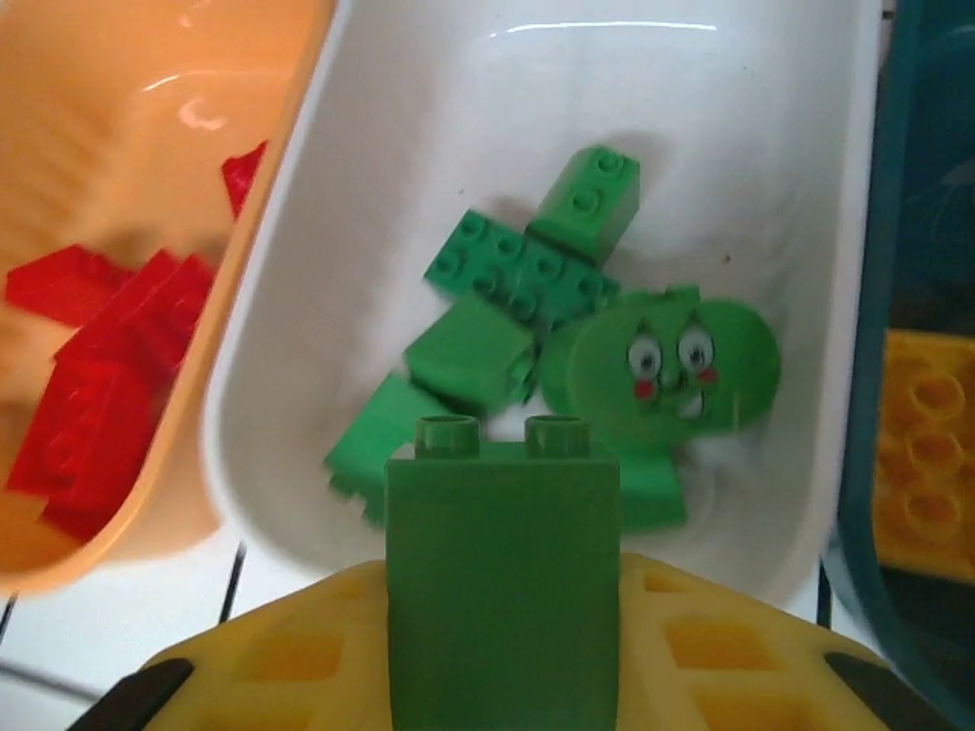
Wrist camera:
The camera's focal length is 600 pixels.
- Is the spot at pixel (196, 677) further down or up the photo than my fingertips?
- down
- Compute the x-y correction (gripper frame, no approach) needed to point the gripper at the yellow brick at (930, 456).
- right: 4.7in and down: 0.8in
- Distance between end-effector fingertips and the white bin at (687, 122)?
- 8.0in
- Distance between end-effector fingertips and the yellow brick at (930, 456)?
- 5.4in
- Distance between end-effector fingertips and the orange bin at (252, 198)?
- 5.9in
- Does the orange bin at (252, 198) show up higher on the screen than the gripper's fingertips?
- yes
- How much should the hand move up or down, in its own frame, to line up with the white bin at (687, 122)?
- up: 2.2in
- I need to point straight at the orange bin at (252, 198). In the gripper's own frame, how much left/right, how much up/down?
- left: 3.0in and up: 1.5in
